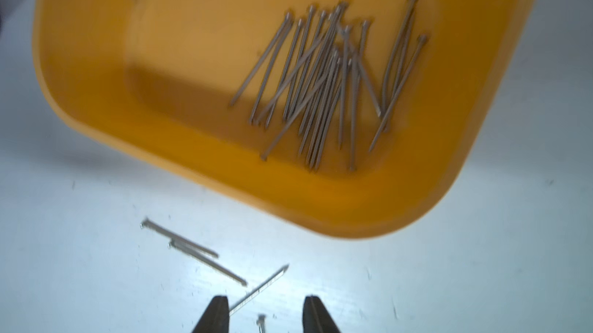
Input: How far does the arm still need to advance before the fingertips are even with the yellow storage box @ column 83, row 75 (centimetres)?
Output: 12
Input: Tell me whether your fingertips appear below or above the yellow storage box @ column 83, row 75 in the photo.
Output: below
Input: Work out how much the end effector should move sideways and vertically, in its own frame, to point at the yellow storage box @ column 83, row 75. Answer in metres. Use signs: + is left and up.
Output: [0.13, 0.06]
